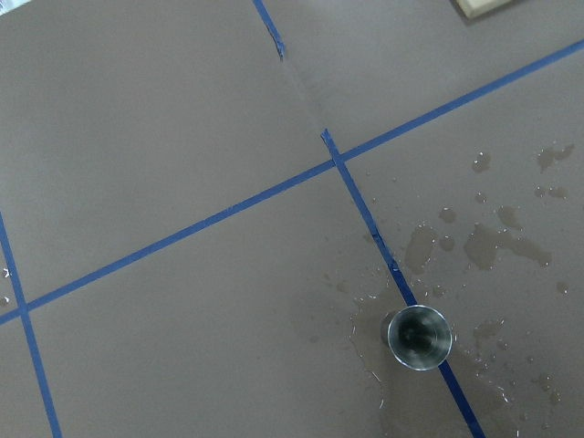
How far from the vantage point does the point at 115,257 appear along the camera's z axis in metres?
0.490

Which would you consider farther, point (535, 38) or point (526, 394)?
point (535, 38)

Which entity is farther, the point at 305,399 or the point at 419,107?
the point at 419,107

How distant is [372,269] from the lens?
45.2 centimetres

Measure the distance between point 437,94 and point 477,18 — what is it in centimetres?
10.8

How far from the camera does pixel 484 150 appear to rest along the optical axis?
0.465 meters

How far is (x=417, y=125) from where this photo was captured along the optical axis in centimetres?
48.0

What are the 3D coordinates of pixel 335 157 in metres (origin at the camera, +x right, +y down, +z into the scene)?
(0.049, -0.073, 0.484)

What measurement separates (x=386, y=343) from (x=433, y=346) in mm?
104

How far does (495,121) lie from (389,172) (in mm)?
130

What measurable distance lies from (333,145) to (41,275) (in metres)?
0.373

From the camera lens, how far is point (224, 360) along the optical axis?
0.450 m

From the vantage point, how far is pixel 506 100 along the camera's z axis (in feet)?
1.555

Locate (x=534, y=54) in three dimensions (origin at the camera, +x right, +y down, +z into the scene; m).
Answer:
(0.275, -0.190, 0.481)

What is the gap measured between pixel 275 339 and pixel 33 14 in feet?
1.787

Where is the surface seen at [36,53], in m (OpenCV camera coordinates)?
(-0.340, -0.224, 0.562)

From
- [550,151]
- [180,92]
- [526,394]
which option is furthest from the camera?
[180,92]

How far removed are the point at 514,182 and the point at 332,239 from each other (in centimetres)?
20.4

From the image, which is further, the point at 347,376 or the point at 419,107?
the point at 419,107

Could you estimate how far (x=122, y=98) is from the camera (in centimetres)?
53.3

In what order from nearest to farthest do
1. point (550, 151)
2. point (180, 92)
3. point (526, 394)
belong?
point (526, 394) < point (550, 151) < point (180, 92)

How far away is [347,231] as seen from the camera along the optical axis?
46.4cm

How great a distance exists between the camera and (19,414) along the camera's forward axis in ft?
1.523
